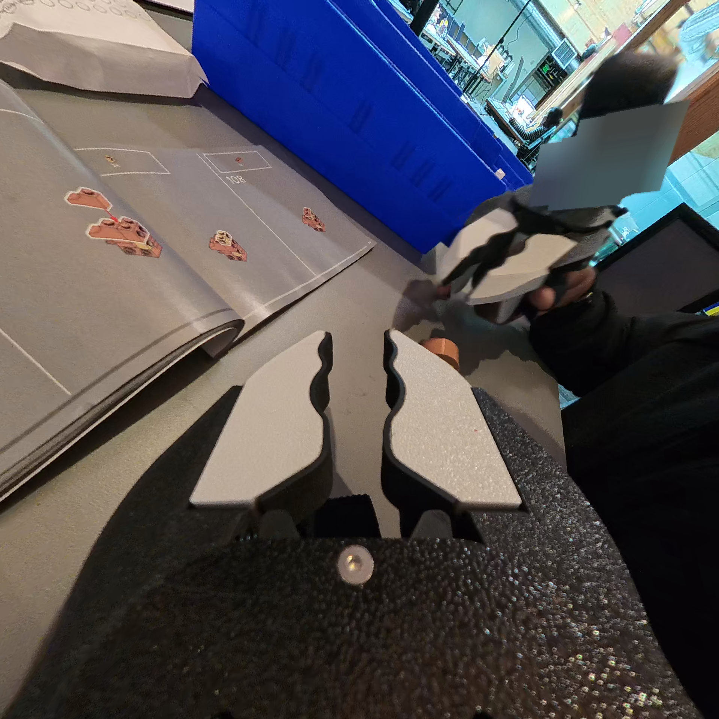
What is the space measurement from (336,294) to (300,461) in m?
0.17

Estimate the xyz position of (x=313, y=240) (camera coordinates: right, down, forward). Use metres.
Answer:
(-0.036, -0.093, 0.236)

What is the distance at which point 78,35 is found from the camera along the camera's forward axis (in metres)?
0.16

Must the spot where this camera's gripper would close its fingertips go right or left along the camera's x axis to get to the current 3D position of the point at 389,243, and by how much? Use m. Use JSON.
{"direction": "right", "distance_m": 0.031}

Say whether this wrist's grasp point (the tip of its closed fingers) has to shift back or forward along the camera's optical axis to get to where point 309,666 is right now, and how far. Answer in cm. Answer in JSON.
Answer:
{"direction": "back", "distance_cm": 10.4}

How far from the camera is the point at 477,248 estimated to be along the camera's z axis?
22.0 centimetres

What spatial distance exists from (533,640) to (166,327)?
4.80 inches

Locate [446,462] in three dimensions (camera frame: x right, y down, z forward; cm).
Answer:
(2.0, 2.4, 7.0)

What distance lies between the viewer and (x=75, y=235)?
102 millimetres

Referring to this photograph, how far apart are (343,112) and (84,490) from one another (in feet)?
1.00

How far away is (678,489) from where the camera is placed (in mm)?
224

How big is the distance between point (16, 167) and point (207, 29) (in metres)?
0.23

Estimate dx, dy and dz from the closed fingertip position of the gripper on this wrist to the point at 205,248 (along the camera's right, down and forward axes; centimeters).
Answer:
(-8.5, -5.1, 2.5)

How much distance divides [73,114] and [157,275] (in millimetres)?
145

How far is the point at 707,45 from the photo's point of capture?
347.0cm

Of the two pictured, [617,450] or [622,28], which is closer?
[617,450]

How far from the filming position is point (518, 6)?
168.64 inches

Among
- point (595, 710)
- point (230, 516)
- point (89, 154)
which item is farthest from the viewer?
point (89, 154)

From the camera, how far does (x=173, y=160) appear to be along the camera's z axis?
19.0 cm

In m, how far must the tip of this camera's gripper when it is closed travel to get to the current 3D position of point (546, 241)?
0.17

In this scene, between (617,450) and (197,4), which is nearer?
(197,4)

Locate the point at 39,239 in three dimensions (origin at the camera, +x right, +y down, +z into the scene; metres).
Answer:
(-0.103, -0.039, 0.097)

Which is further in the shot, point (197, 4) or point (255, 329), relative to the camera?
point (197, 4)

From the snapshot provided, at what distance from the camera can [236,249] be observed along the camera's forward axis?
0.18m

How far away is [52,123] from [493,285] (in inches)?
10.42

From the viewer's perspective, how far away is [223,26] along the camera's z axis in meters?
0.23

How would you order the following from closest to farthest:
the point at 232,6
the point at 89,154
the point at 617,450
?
the point at 89,154
the point at 232,6
the point at 617,450
